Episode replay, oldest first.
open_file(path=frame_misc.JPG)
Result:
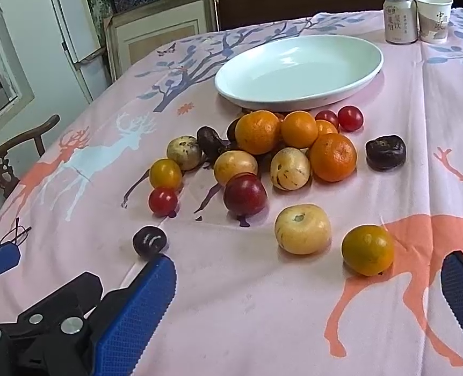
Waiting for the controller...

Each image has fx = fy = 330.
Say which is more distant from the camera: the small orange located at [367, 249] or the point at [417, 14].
The point at [417, 14].

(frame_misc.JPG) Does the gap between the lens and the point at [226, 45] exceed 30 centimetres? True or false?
True.

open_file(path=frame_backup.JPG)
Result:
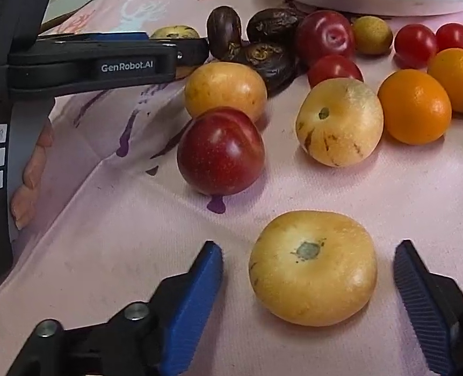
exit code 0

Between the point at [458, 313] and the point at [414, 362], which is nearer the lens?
The point at [458, 313].

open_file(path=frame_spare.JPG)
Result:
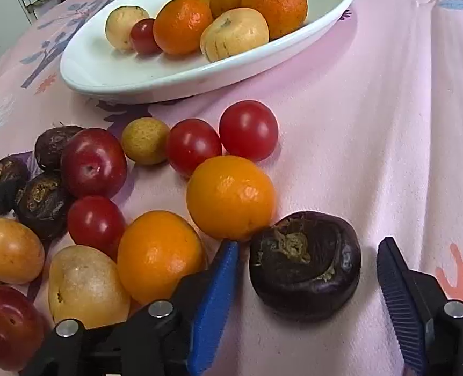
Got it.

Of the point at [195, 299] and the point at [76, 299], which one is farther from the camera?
The point at [76, 299].

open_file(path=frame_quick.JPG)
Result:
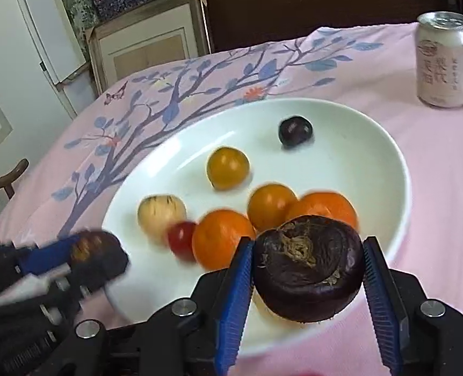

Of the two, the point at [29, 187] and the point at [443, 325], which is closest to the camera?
The point at [443, 325].

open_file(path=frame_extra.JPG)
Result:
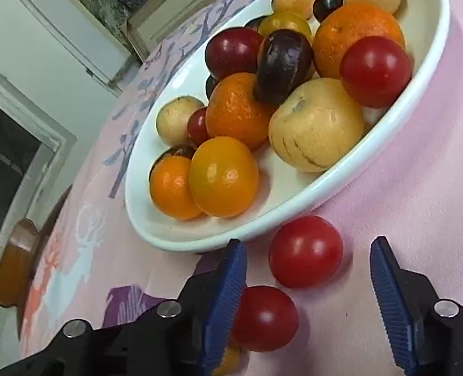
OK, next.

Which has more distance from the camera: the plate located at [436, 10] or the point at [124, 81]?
The point at [124, 81].

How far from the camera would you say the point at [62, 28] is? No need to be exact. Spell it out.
One hundred twenty-five centimetres.

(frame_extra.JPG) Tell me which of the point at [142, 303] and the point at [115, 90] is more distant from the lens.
The point at [115, 90].

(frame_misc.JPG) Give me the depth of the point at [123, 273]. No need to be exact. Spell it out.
Thirty centimetres.

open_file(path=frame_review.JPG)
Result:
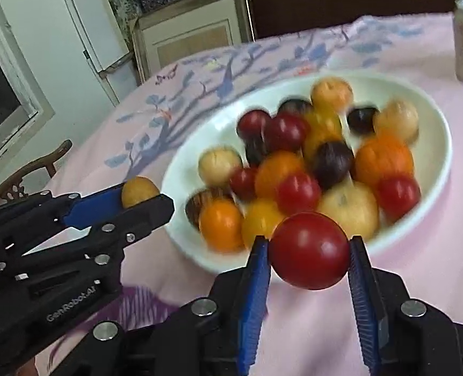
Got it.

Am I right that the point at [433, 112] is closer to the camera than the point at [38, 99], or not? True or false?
True.

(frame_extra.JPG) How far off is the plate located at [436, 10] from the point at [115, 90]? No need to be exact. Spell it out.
One hundred fifty-four centimetres.

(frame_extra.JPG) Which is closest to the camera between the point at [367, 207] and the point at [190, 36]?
The point at [367, 207].

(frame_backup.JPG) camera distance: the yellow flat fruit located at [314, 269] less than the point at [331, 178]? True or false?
True.

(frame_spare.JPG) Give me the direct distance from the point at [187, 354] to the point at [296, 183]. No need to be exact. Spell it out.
Ten centimetres.

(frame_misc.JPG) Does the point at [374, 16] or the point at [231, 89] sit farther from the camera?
The point at [374, 16].

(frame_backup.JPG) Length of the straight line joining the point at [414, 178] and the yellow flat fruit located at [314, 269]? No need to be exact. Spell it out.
Seven centimetres.

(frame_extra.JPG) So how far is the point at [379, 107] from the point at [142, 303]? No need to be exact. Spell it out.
Twenty centimetres.

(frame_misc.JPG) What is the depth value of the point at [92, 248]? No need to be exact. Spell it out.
Thirty-four centimetres.

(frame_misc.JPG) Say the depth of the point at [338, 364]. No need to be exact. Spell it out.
Eighteen centimetres.

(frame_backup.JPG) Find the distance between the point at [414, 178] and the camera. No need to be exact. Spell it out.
Thirteen centimetres.

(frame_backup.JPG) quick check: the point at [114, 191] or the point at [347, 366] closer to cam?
The point at [347, 366].

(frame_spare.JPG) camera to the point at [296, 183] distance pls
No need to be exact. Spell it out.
Fifteen centimetres.

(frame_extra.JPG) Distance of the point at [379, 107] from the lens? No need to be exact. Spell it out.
Twelve centimetres.

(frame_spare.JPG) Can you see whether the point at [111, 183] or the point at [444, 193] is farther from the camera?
The point at [111, 183].

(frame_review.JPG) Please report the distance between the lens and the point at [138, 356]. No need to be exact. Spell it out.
Seven centimetres.

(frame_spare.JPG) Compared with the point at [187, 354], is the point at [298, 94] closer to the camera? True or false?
False.

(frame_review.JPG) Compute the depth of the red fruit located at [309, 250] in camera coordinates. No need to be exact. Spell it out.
Eleven centimetres.

